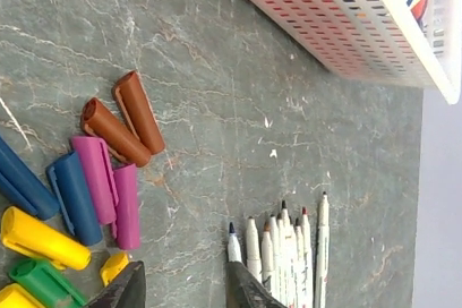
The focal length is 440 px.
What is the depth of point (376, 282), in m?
0.559
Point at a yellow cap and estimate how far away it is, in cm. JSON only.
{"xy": [30, 237], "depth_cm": 17.2}
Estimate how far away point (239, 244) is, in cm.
30.7
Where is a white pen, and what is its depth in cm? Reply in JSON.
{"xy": [250, 231], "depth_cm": 30.6}
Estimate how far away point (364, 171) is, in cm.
51.4
